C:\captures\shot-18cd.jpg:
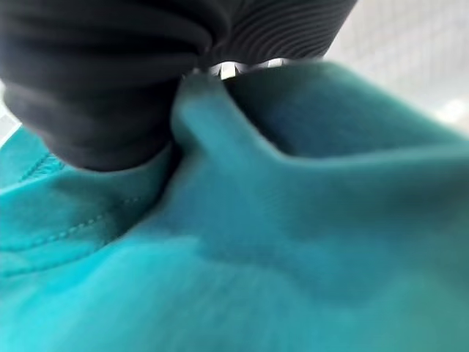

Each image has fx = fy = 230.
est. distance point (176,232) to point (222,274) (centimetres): 1.9
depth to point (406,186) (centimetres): 6.1
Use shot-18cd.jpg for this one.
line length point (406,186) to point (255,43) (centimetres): 6.3
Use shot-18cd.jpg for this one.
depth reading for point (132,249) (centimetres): 6.5
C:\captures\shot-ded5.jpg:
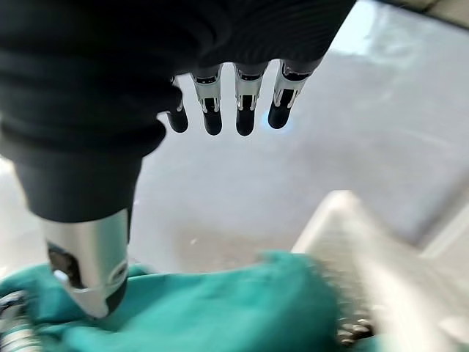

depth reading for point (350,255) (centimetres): 24.9
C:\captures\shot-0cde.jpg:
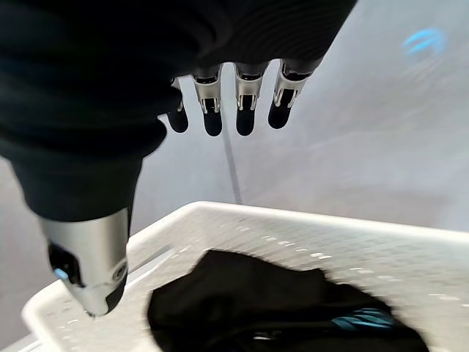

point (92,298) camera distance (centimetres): 7.9
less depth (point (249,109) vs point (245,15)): point (245,15)
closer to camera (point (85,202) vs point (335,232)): point (85,202)
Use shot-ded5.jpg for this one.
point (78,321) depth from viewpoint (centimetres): 16.9
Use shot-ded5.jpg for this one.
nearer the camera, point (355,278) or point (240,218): point (355,278)
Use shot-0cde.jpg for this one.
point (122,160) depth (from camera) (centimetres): 6.0
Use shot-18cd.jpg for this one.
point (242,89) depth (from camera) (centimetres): 8.1
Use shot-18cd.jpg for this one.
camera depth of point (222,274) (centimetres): 6.3
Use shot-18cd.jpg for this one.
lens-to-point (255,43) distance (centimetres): 7.8
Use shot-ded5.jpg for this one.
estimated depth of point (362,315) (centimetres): 21.3
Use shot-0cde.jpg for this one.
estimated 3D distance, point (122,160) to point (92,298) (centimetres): 5.2
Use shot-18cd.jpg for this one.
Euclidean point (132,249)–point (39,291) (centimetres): 3.1
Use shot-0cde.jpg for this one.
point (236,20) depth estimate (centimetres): 6.6
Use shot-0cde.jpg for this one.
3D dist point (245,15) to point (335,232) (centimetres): 29.0
